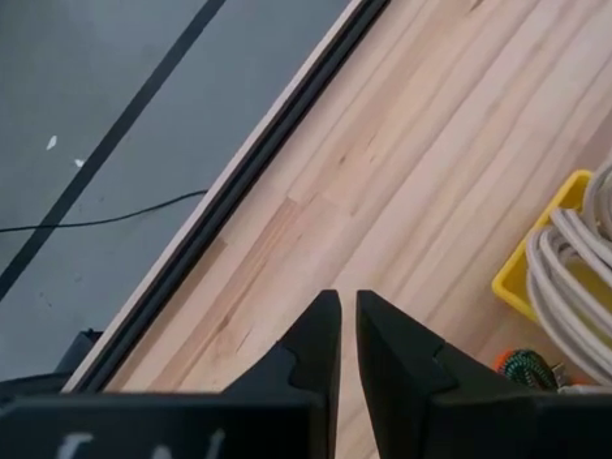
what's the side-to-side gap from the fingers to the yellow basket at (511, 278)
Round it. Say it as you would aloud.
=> fifteen centimetres to the right
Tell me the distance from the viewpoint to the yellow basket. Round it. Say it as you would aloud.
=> thirty-four centimetres
